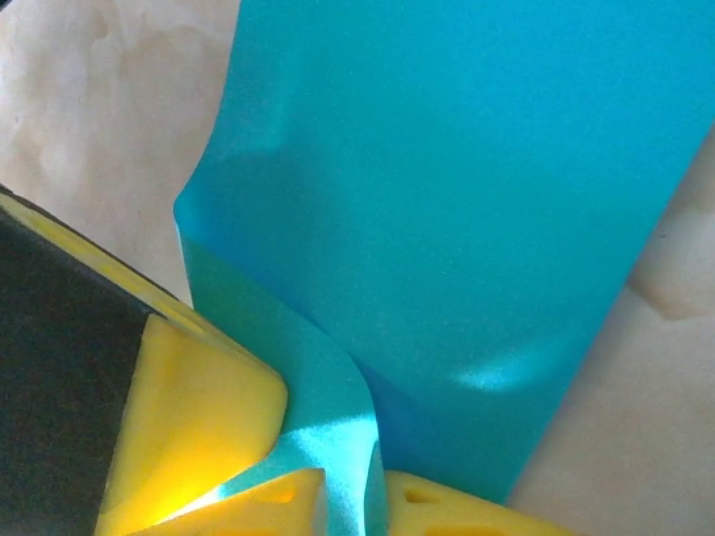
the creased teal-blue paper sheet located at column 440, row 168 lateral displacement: Right 1.5cm.
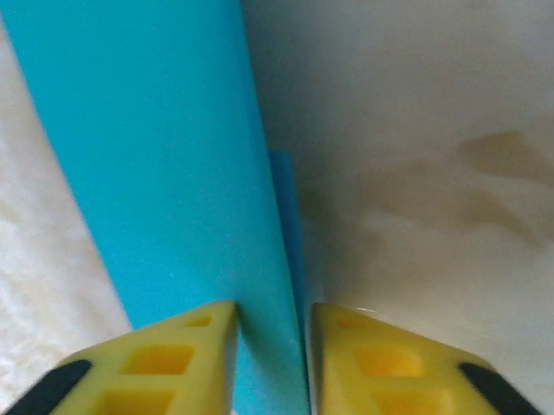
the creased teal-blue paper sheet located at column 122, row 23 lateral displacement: Left 3.1cm.
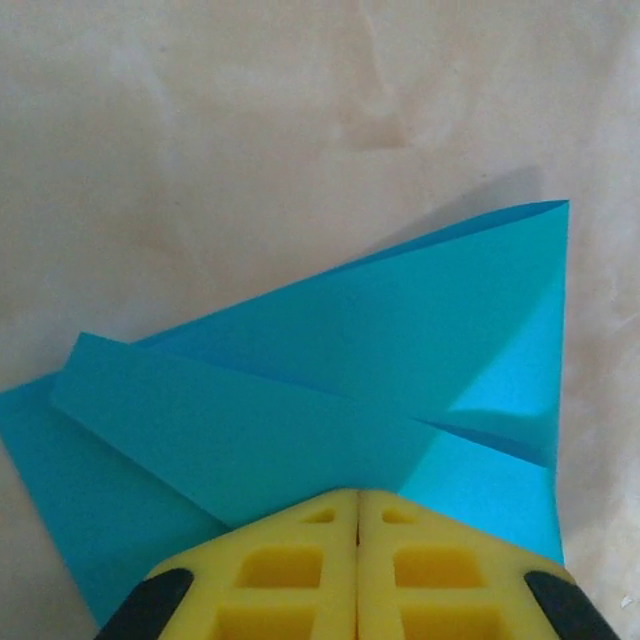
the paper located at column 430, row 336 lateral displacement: Right 1.2cm.
